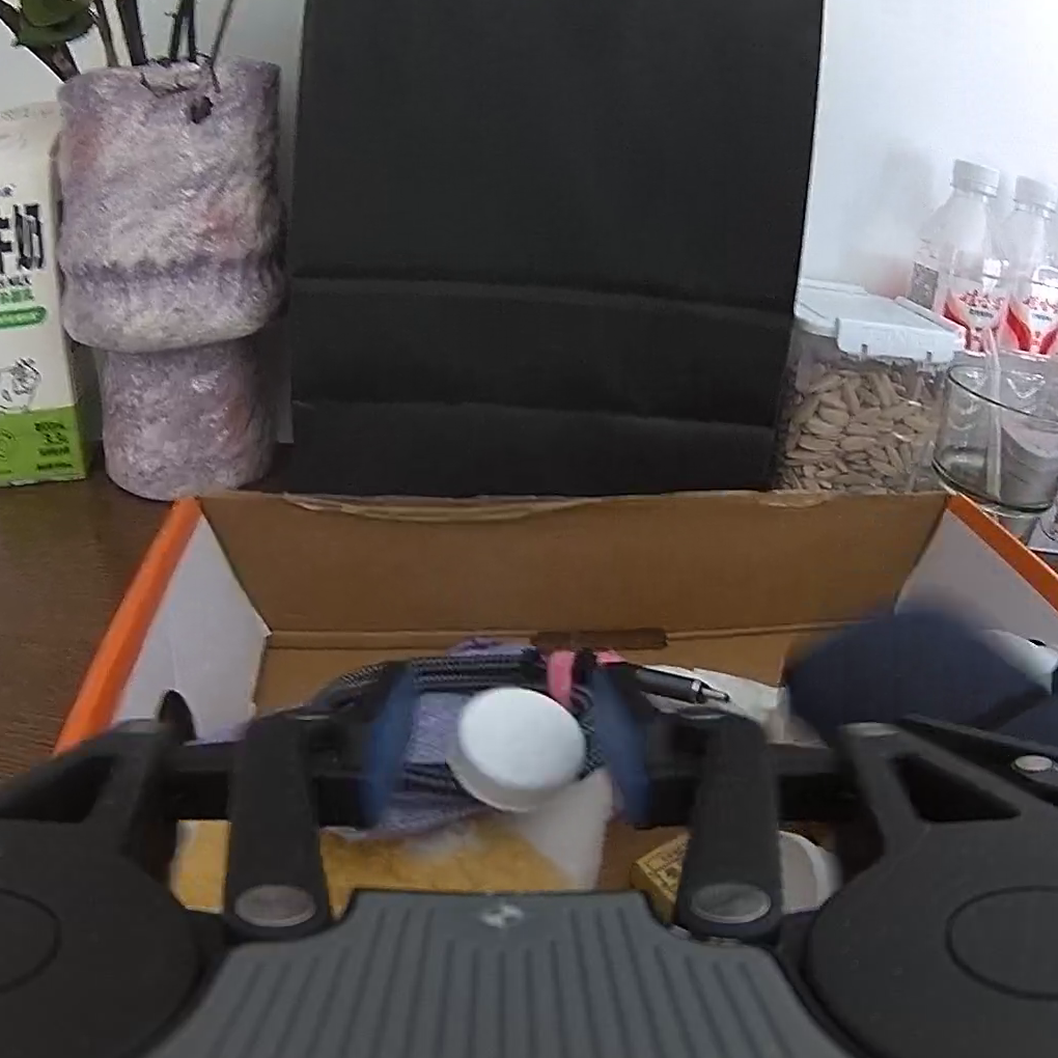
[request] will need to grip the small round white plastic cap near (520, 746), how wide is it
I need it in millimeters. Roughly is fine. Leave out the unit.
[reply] 25
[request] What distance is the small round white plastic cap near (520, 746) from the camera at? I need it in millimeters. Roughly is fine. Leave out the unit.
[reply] 142
